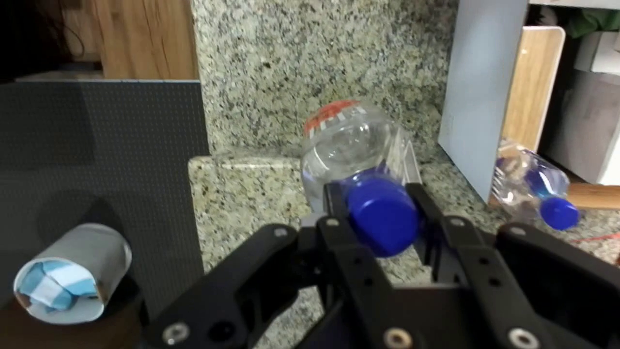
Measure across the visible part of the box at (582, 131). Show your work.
Actual size: about 15.5 cm
Edges: (582, 71), (582, 179)
Apparent size = 179 - 71 = 108 px
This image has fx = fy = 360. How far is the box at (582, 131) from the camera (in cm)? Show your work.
Depth = focal length * actual size / apparent size = 360 * 15.5 / 108 = 51.7 cm
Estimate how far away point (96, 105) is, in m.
1.582
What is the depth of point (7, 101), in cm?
159.5
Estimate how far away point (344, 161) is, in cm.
18.3
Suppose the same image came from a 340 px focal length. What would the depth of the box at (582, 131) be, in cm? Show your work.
Depth = focal length * actual size / apparent size = 340 * 15.5 / 108 = 48.8 cm
